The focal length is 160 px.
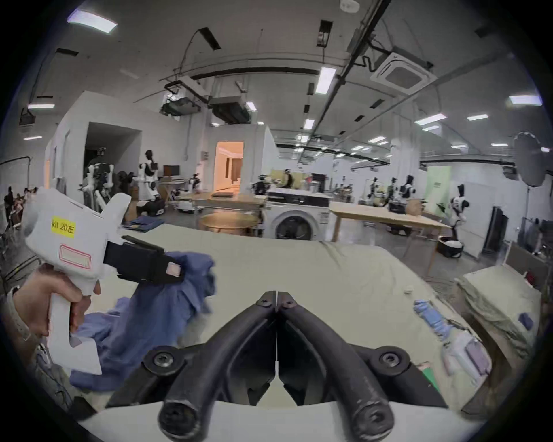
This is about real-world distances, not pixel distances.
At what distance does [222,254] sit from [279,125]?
8687 millimetres

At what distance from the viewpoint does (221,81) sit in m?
4.63

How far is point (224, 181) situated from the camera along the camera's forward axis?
649.4 centimetres

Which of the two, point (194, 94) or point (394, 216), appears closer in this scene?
point (394, 216)

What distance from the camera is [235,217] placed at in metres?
2.04

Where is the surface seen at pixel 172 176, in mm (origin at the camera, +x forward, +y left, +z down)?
(4666, 3491, -1514)

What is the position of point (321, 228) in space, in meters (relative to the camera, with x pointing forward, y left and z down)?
(1.477, -0.413, 0.065)

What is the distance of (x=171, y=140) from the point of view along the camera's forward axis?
4.51 m

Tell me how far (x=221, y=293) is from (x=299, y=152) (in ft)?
27.46

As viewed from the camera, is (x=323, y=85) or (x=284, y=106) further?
(x=284, y=106)

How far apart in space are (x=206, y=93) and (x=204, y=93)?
0.06m

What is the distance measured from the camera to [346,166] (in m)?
7.33

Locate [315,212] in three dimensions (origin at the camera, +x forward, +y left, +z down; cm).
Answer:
(143.0, -34.4, -8.1)

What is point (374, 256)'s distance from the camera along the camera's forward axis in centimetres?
87.8

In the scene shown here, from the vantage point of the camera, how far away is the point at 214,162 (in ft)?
19.92

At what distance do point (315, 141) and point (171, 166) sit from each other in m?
6.66

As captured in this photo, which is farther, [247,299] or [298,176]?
[298,176]

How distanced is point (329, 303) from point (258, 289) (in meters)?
0.26

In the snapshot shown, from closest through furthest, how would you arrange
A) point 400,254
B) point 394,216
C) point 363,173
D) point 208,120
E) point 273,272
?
point 273,272 < point 394,216 < point 400,254 < point 208,120 < point 363,173

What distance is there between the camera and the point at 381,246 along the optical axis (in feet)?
8.79

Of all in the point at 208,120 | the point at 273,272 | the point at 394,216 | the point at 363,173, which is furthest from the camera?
the point at 363,173

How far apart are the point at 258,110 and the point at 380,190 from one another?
23.568 feet

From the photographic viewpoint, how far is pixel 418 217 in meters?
1.67
